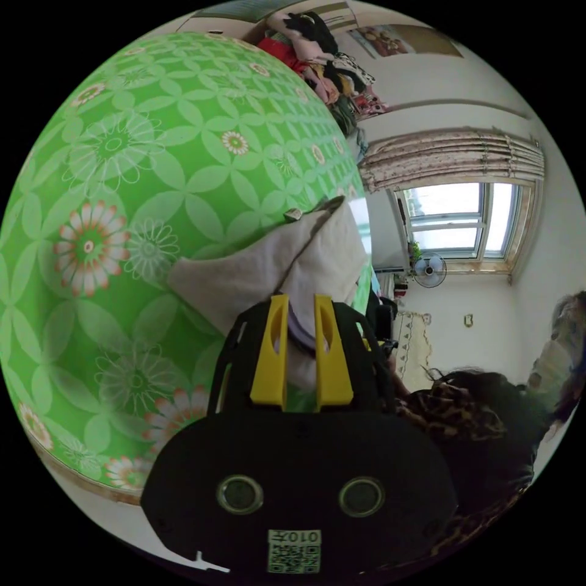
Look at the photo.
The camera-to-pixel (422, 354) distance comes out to 2596 millimetres.
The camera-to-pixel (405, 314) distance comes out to 3131 millimetres.
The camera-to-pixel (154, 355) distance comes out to 168 millimetres.
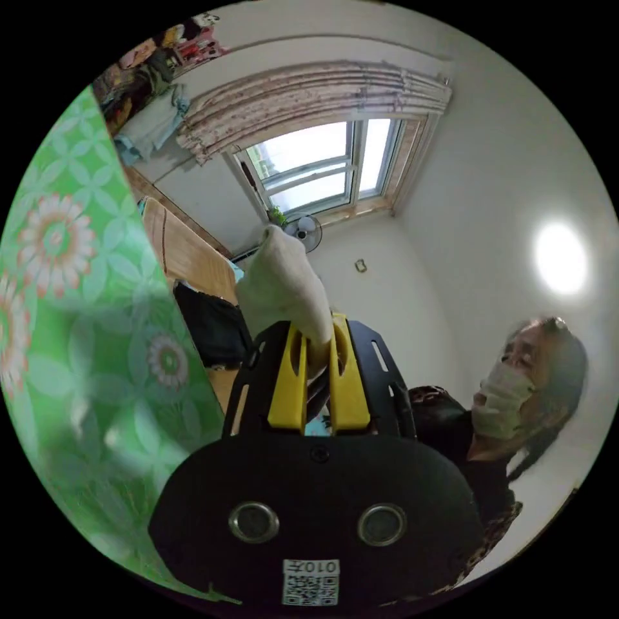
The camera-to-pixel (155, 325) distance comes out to 265 millimetres.
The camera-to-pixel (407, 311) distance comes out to 3189 millimetres.
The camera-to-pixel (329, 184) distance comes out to 2813 millimetres.
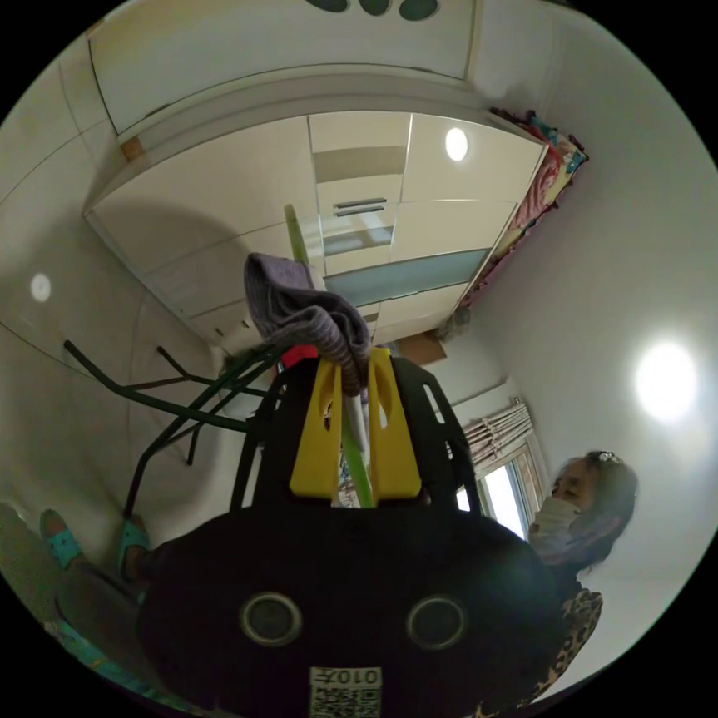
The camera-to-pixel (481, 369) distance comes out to 3784 millimetres.
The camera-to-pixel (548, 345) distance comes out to 2628 millimetres.
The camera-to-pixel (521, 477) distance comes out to 3305 millimetres.
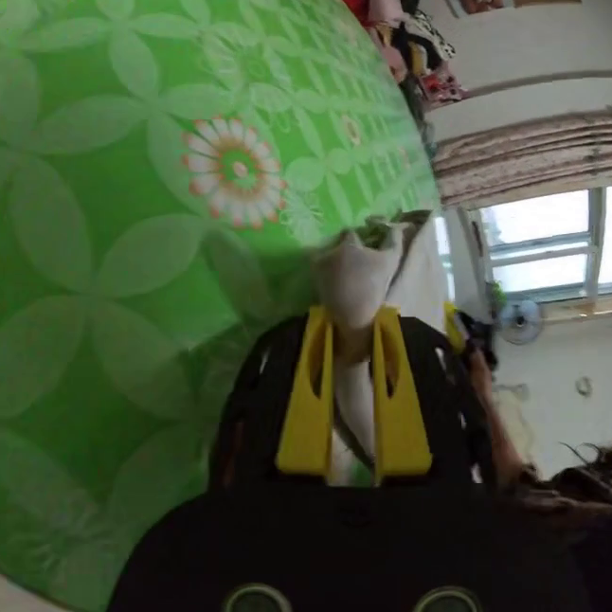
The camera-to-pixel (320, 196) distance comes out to 309 millimetres.
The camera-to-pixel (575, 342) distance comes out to 2522 millimetres.
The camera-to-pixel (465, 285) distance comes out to 3047 millimetres.
